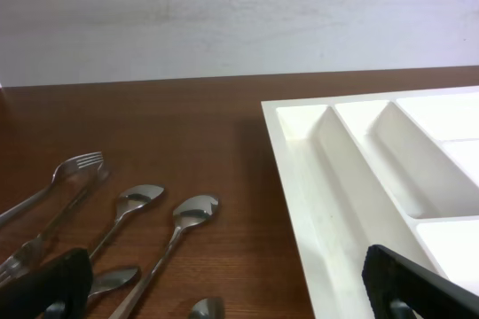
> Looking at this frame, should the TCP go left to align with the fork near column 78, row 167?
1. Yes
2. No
1
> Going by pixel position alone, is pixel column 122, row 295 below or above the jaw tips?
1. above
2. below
2
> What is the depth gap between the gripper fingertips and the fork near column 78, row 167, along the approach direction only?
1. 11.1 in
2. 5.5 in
1
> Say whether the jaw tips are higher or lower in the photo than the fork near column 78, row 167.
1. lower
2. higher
1
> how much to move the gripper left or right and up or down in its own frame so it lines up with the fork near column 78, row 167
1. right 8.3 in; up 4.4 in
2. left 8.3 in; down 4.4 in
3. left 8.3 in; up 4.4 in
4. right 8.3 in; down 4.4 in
2
